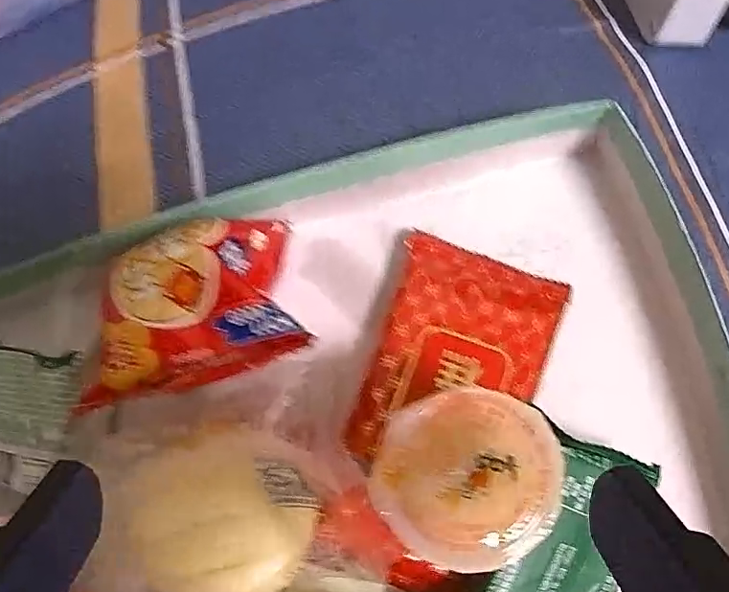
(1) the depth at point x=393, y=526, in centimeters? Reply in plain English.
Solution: From the viewpoint of this photo, point x=393, y=526 is 14.1 cm away.
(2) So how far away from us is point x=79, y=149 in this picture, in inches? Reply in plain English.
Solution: The distance between the lens and point x=79, y=149 is 9.7 in.
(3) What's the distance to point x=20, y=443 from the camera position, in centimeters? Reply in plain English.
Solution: The distance from the camera to point x=20, y=443 is 17.5 cm.
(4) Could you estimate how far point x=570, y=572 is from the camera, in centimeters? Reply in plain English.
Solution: Point x=570, y=572 is at a depth of 15.2 cm.
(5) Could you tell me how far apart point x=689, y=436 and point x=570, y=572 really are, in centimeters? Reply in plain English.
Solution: The distance separating point x=689, y=436 and point x=570, y=572 is roughly 7.1 cm.
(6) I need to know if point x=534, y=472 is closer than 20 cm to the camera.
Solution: Yes
